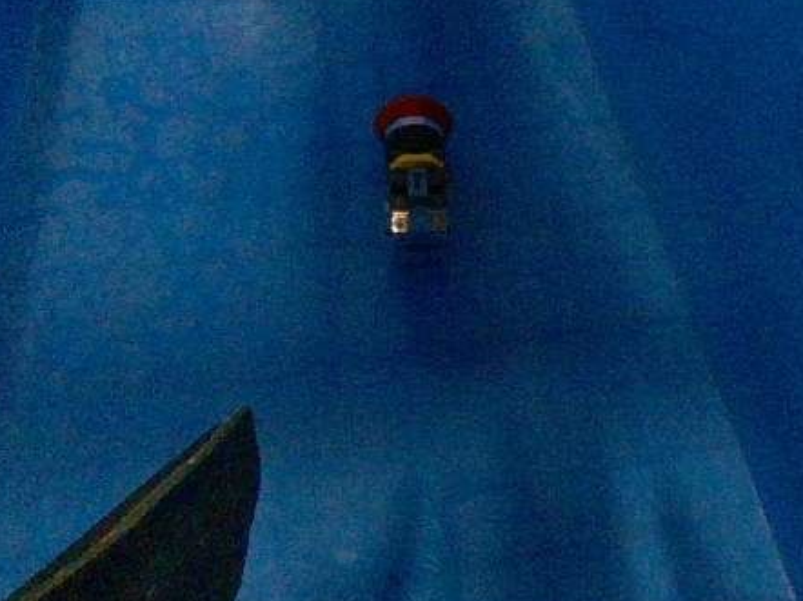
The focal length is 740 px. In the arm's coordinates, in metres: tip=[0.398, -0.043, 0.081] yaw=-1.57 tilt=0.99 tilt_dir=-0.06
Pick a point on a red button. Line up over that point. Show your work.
Red button: at (415, 167)
Where the gripper would land: (478, 568)
Error right in the picture ≈ -0.026 m
Error up in the picture ≈ 0.168 m
Picture right, in the arm's axes = (cos(yaw), sin(yaw)) = (cos(-1.57), sin(-1.57)) = (0.001, -1.000)
Picture up, in the arm's axes = (-sin(yaw), cos(yaw)) = (1.000, 0.001)
Move = error right × picture right + error up × picture up = -0.026 × (0.001, -1.000) + 0.168 × (1.000, 0.001) = (0.168, 0.026) m
Target = tip + move = (0.398, -0.043) + (0.168, 0.026) = (0.566, -0.017) m
Length of the move = √(0.168² + 0.026²) = 0.170 m
Lined up already (within 0.02 m)? 0.170 ≥ 0.02, so no
